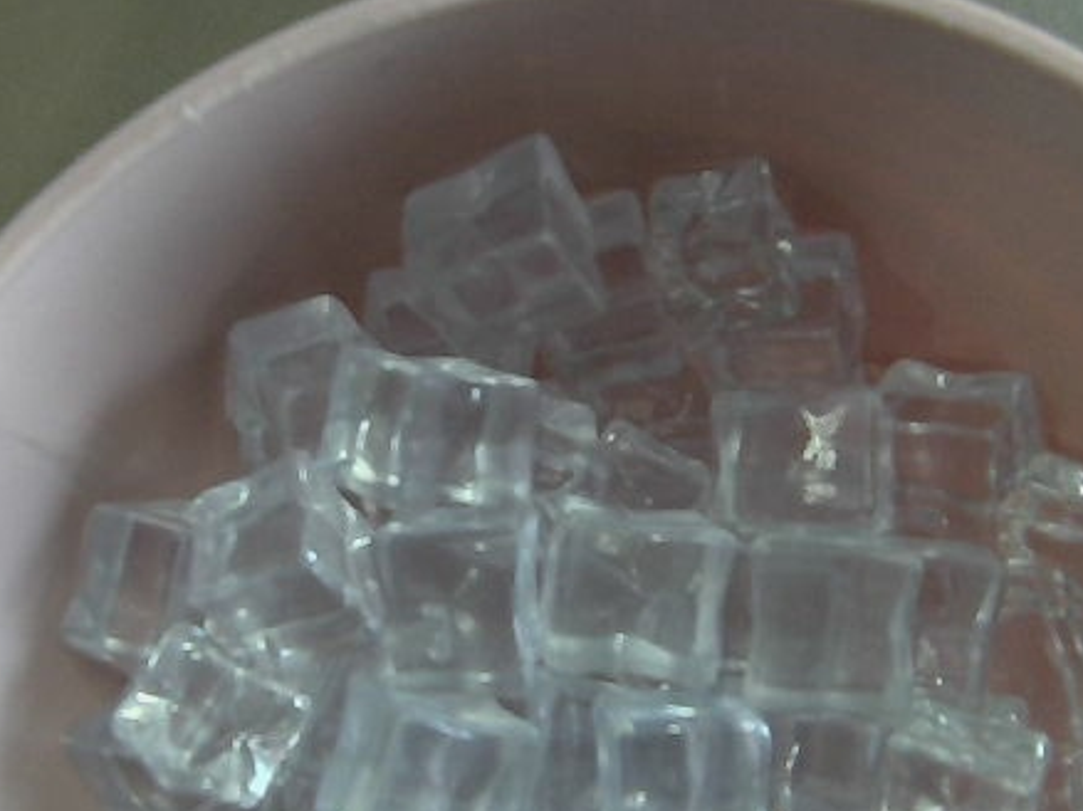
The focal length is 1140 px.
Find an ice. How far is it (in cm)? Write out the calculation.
Pixel: (686, 762)
Endpoints: (601, 801), (764, 792)
Span in the image = √((764 − 601)² + (801 − 792)²) = 163 px
True span ≈ 2.2 cm
Distance = focal length × true span / span in the image = 1140 × 2.2 / 163 = 15.4 cm
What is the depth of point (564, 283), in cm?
16.8
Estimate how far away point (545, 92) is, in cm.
14.8
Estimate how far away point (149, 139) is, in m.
0.119
